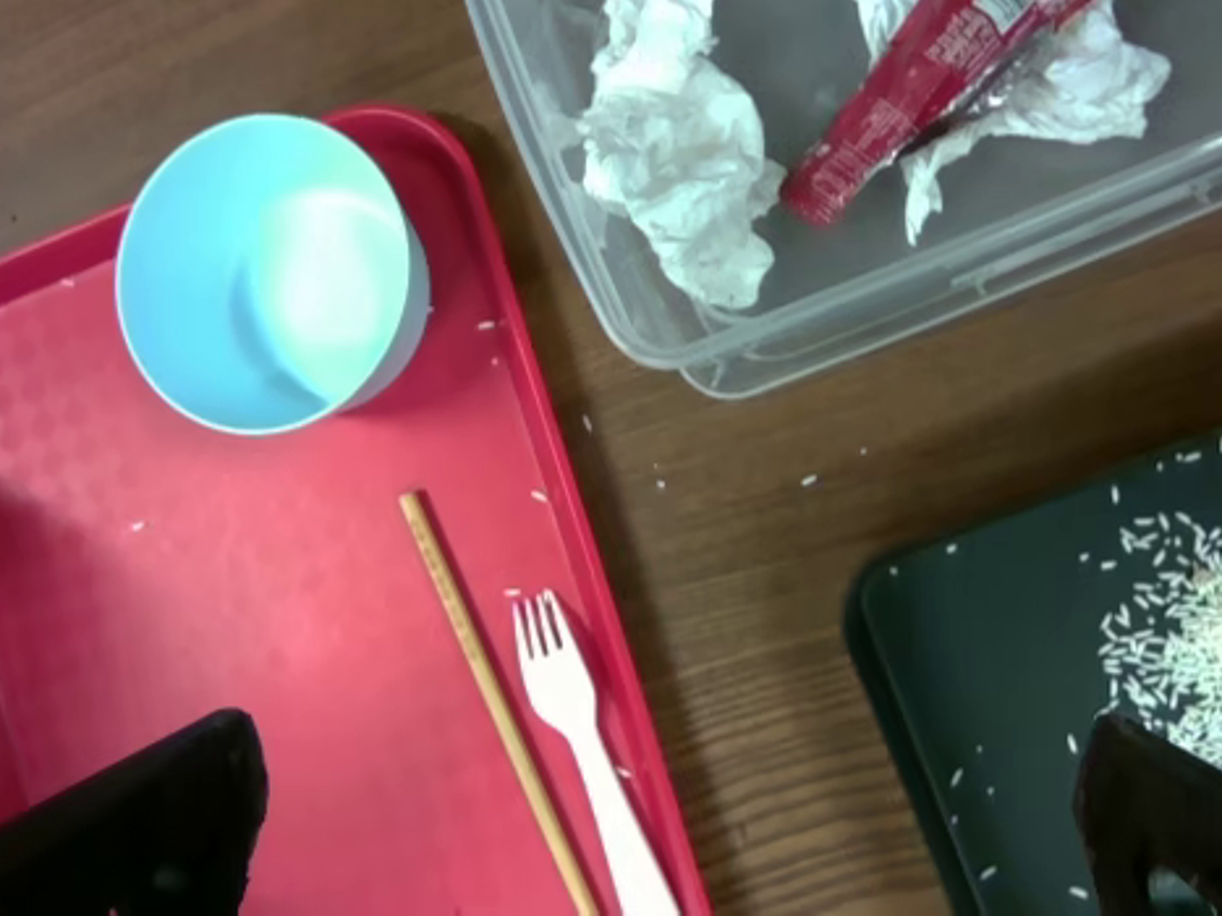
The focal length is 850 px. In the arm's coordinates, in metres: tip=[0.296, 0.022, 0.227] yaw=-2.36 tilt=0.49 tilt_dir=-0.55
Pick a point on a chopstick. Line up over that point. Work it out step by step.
Chopstick: at (488, 692)
Where the gripper would land: (750, 563)
Gap right in the image ≈ -0.104 m
Gap up in the image ≈ -0.053 m
Image right, in the arm's axes = (cos(yaw), sin(yaw)) = (cos(-2.36), sin(-2.36)) = (-0.710, -0.704)
Image up, in the arm's axes = (-sin(yaw), cos(yaw)) = (0.704, -0.710)
Move = gap right × image right + gap up × image up = -0.104 × (-0.710, -0.704) + (-0.053) × (0.704, -0.710) = (0.037, 0.111) m
Target = tip + move = (0.296, 0.022) + (0.037, 0.111) = (0.333, 0.133) m
Distance to move = √(0.037² + 0.111²) = 0.117 m
Lined up before moving (within 0.02 m)? 0.117 ≥ 0.02, so no
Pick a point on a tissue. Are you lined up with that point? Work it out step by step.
Tissue: at (679, 132)
Where the gripper would land: (750, 563)
Gap right in the image ≈ -0.024 m
Gap up in the image ≈ 0.153 m
Image right, in the arm's axes = (cos(yaw), sin(yaw)) = (cos(-2.36), sin(-2.36)) = (-0.710, -0.704)
Image up, in the arm's axes = (-sin(yaw), cos(yaw)) = (0.704, -0.710)
Move = gap right × image right + gap up × image up = -0.024 × (-0.710, -0.704) + 0.153 × (0.704, -0.710) = (0.125, -0.092) m
Target = tip + move = (0.296, 0.022) + (0.125, -0.092) = (0.421, -0.070) m
Distance to move = √(0.125² + (-0.092)²) = 0.155 m
Lined up (within 0.02 m)? 0.155 ≥ 0.02, so no
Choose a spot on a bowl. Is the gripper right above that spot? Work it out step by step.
Bowl: at (270, 270)
Where the gripper would land: (750, 563)
Gap right in the image ≈ -0.203 m
Gap up in the image ≈ 0.119 m
Image right, in the arm's axes = (cos(yaw), sin(yaw)) = (cos(-2.36), sin(-2.36)) = (-0.710, -0.704)
Image up, in the arm's axes = (-sin(yaw), cos(yaw)) = (0.704, -0.710)
Move = gap right × image right + gap up × image up = -0.203 × (-0.710, -0.704) + 0.119 × (0.704, -0.710) = (0.228, 0.058) m
Target = tip + move = (0.296, 0.022) + (0.228, 0.058) = (0.524, 0.080) m
Distance to move = √(0.228² + 0.058²) = 0.235 m
Lined up (within 0.02 m)? 0.235 ≥ 0.02, so no
